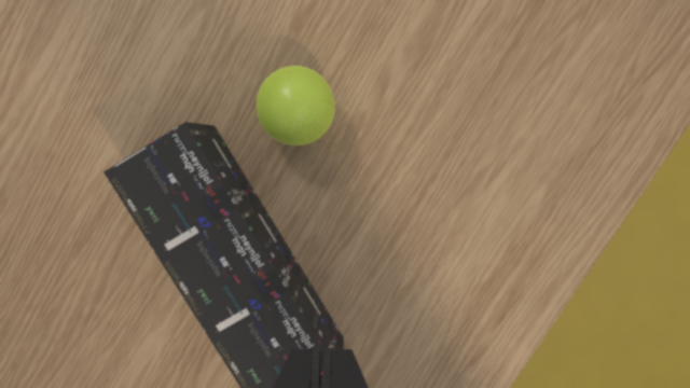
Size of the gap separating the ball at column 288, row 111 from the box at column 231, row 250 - 0.04 m
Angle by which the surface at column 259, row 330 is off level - 0 deg
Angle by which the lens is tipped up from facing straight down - 6 deg
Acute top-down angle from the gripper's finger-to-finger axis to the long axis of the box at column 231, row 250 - 59 deg
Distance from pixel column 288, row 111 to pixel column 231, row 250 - 0.12 m
